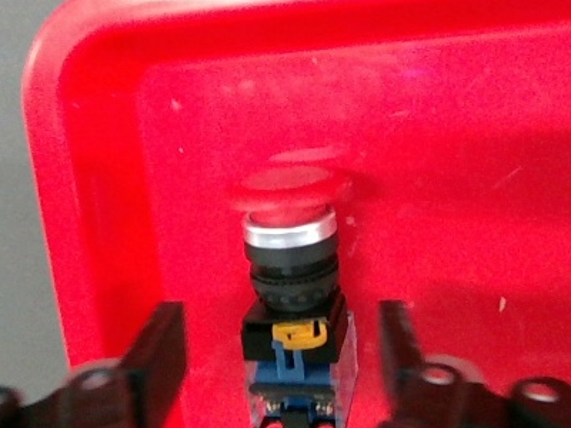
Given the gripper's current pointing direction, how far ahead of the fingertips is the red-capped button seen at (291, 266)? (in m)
About 0.005 m along the axis.
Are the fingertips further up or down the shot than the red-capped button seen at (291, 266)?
The fingertips are further down in the shot.
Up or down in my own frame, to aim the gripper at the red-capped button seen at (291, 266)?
It's up.
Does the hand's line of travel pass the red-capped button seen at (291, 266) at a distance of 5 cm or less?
Yes
